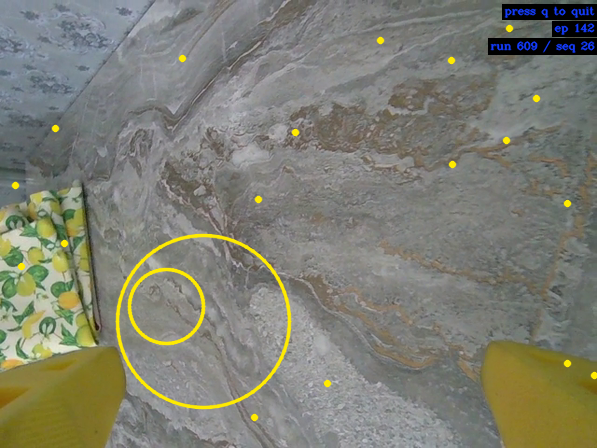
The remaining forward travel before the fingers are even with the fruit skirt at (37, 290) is 27.5 centimetres.
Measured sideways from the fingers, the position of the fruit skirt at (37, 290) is 30.2 centimetres to the left.
